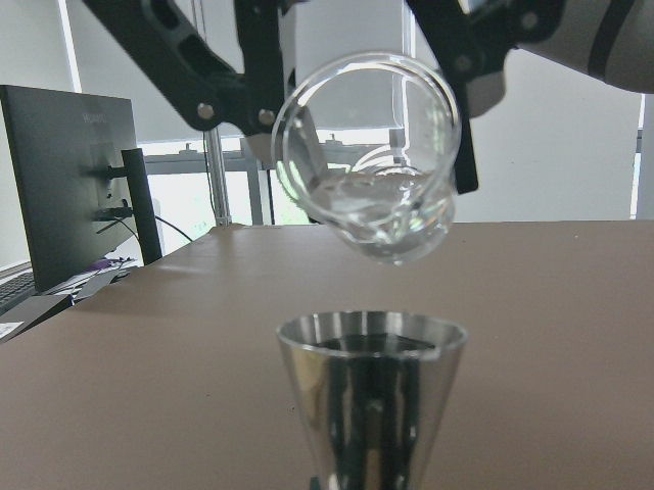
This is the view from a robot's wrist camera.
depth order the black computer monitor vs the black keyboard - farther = the black keyboard
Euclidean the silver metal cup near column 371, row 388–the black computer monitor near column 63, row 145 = 83 centimetres
